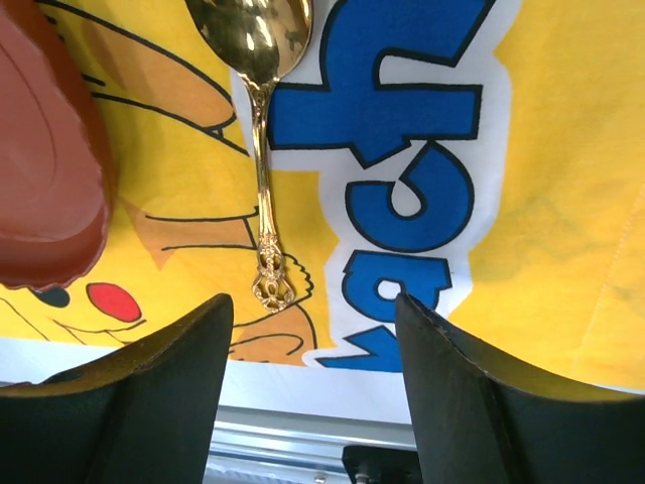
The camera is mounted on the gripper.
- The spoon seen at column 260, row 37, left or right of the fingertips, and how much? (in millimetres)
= 13 left
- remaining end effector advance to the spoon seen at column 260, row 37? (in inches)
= 1.2
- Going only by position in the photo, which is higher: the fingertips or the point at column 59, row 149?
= the point at column 59, row 149
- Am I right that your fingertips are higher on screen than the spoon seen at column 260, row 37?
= no
